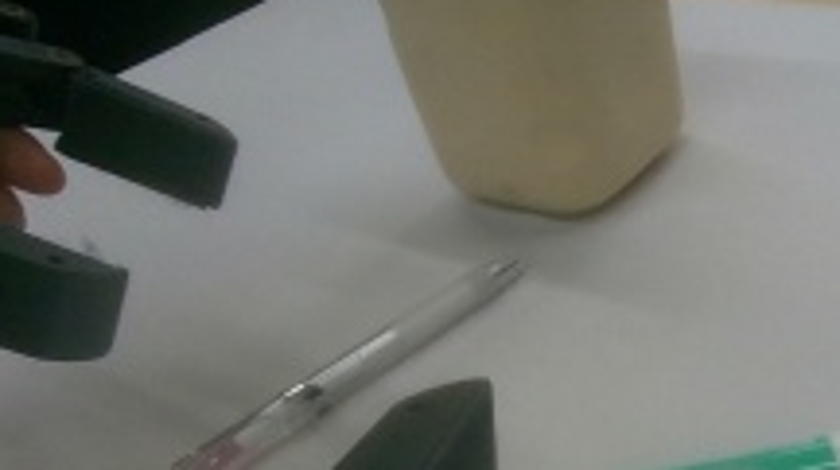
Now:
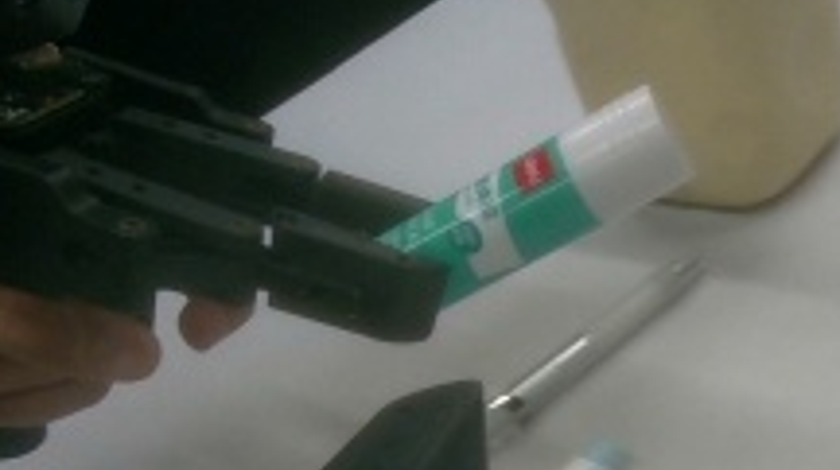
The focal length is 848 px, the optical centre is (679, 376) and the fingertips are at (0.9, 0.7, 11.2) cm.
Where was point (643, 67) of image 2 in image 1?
[472, 70]
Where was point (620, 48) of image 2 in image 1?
[449, 50]
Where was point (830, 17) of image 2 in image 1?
[660, 39]
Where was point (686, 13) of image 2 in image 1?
[515, 22]
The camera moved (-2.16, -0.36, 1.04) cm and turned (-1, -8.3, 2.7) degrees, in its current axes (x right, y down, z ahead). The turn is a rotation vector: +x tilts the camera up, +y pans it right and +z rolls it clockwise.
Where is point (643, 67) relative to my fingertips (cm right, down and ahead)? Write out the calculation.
In image 1: (472, 70)
Lens distortion: small
Without the rotation = (472, 70) rotated by (1, 8.3, -2.7) degrees = (584, 68)
Shift in x = 584 - 643 = -59 px
Pixels from centre = 584 - 679 = -95 px
Depth = (focal length · move right - pixels from centre · move ahead) / shift = (848 · (-2.16) - (-95) · 1.04) / (-59) = (-1831.68 - (-98.8)) / (-59) = -1732.88 / (-59) = 29.4 cm
Right of the camera = (x - centre x) · depth / focal length = (643 - 679) · 29.4 / 848 = -1.2 cm
Down from the camera = (y - centre y) · depth / focal length = (67 - 376) · 29.4 / 848 = -10.7 cm
Offset = (right, down, depth) - fingertips = (-1.2, -10.7, 29.4) - (0.9, 0.7, 11.2) = (-2.1, -11.4, 18.2) cm
Would the fingertips close on that exact spot? no
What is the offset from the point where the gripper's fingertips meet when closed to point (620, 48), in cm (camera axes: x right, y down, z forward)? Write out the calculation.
In image 1: (449, 50)
Lens distortion: small
Without the rotation = (449, 50) rotated by (1, 8.3, -2.7) degrees = (561, 51)
Shift in x = 561 - 620 = -59 px
Pixels from centre = 561 - 679 = -118 px
Depth = (focal length · move right - pixels from centre · move ahead) / shift = (848 · (-2.16) - (-118) · 1.04) / (-59) = (-1831.68 - (-122.72)) / (-59) = -1708.96 / (-59) = 29.0 cm
Right of the camera = (x - centre x) · depth / focal length = (620 - 679) · 29.0 / 848 = -2.0 cm
Down from the camera = (y - centre y) · depth / focal length = (48 - 376) · 29.0 / 848 = -11.2 cm
Offset = (right, down, depth) - fingertips = (-2.0, -11.2, 29.0) - (0.9, 0.7, 11.2) = (-2.9, -11.9, 17.8) cm
Would the fingertips close on that exact spot? no
